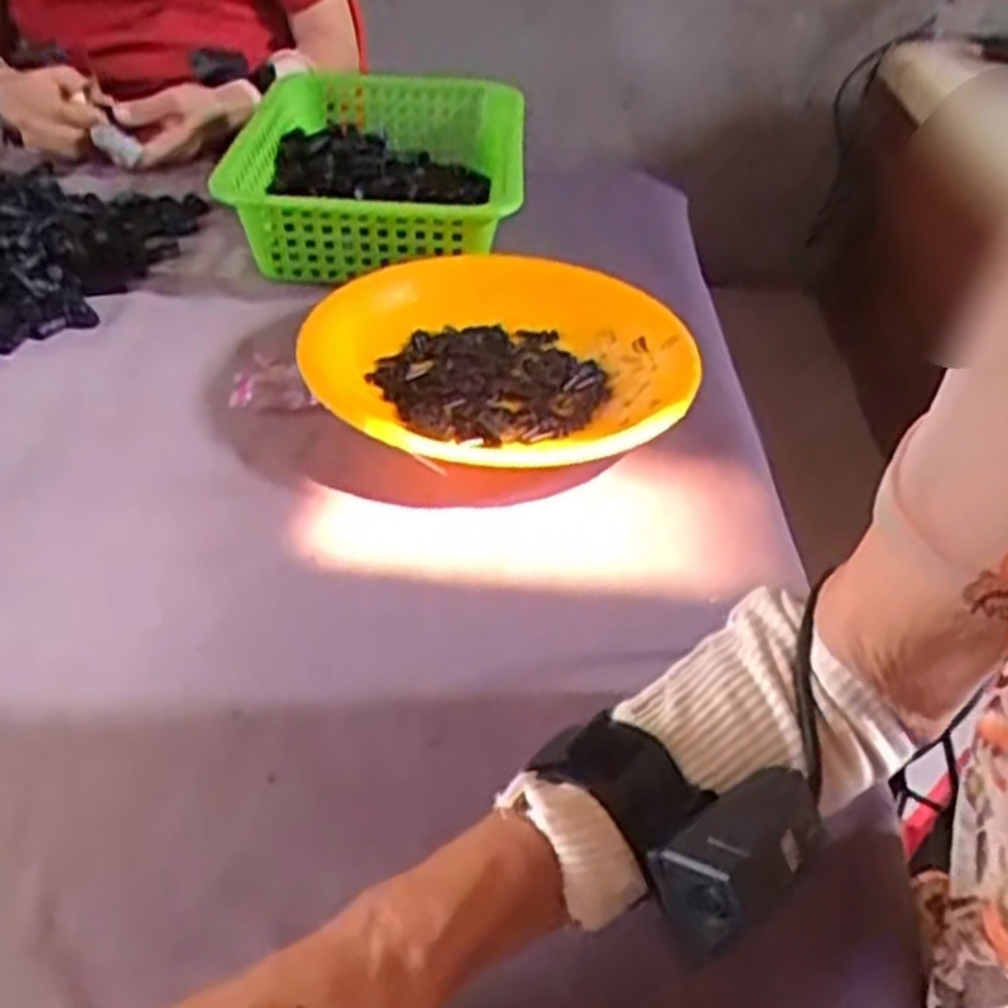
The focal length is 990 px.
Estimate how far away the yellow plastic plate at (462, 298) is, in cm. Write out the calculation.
Edge pixels: (296, 362), (701, 362)
Actual size ≈ 26.1 cm
Size in the image = 701 - 296 = 405 px
Depth = focal length · actual size / size in the image = 990 · 26.1 / 405 = 63.8 cm
